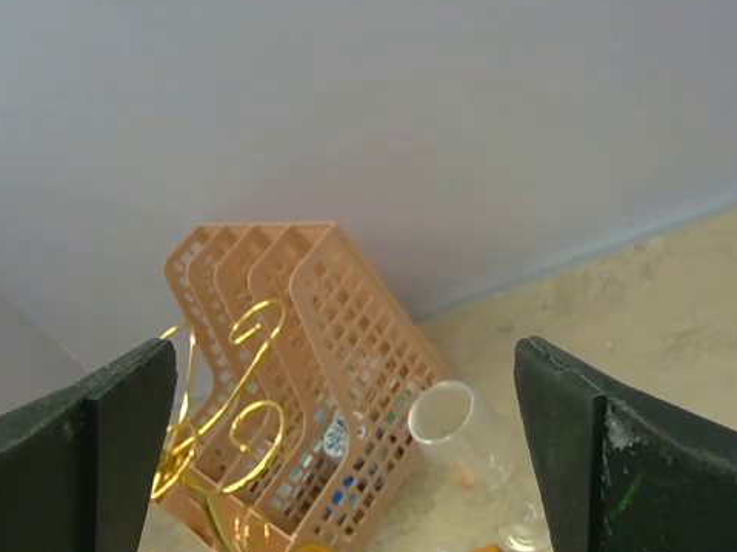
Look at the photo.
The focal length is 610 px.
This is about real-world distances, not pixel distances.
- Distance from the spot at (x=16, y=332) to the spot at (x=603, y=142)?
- Just about 37.0 in.
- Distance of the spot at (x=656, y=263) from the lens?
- It's 27.7 in away.
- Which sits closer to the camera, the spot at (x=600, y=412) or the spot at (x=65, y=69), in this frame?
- The spot at (x=600, y=412), by the look of it.
